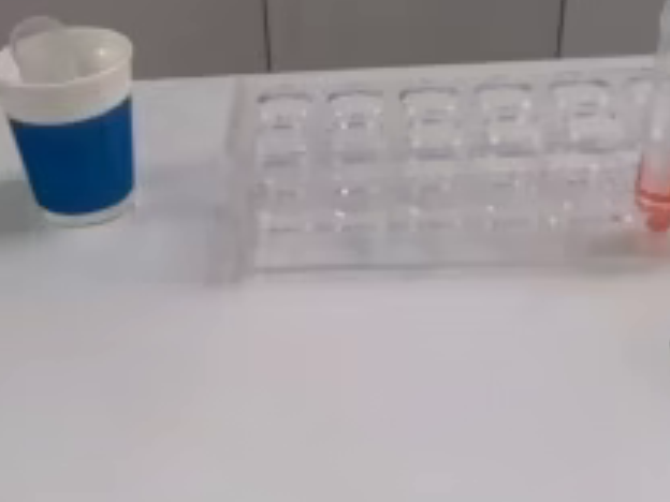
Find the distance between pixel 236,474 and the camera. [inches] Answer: 16.6
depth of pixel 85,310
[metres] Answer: 0.519
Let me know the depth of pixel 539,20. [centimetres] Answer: 147.1
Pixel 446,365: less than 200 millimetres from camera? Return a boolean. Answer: False
